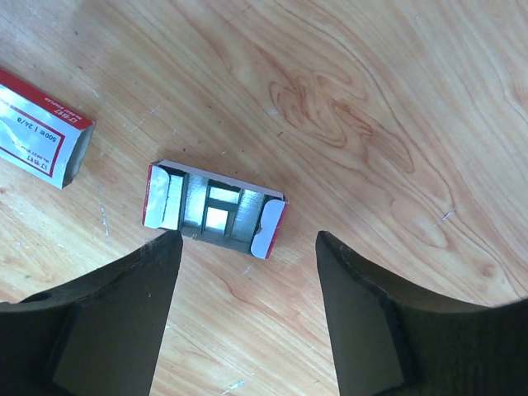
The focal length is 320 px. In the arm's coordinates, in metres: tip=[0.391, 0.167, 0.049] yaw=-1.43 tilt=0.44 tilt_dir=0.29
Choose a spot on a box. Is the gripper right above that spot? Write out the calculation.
Box: pixel (44, 136)
Spot straight below the gripper: (252, 213)
Offset right in the picture ~ -0.101 m
Offset up in the picture ~ 0.042 m
Picture right, in the arm's axes = (cos(yaw), sin(yaw)) = (cos(-1.43), sin(-1.43)) = (0.140, -0.990)
Picture up, in the arm's axes = (-sin(yaw), cos(yaw)) = (0.990, 0.140)
Move = offset right * picture right + offset up * picture up = -0.101 * (0.140, -0.990) + 0.042 * (0.990, 0.140) = (0.027, 0.106) m
New position = tip + move = (0.391, 0.167) + (0.027, 0.106) = (0.418, 0.273) m
Distance to move = sqrt(0.027**2 + 0.106**2) = 0.109 m
Lined up (within 0.02 m)? 0.109 >= 0.02, so no
